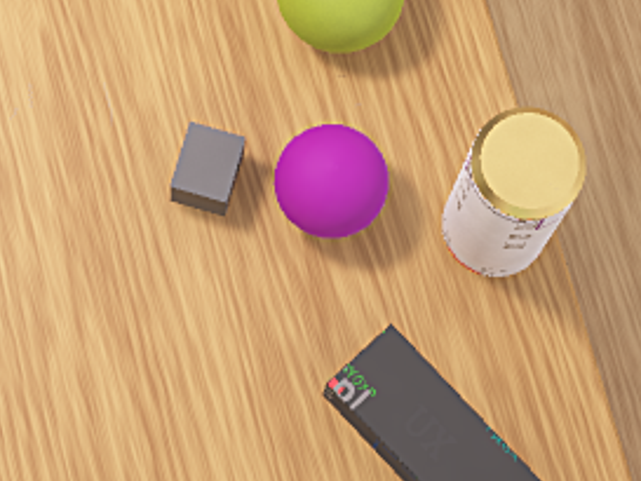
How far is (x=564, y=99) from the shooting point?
86.71 inches

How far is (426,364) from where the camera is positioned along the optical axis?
1.195 meters

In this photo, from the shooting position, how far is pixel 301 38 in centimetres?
123.7

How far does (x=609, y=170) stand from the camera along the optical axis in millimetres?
2190
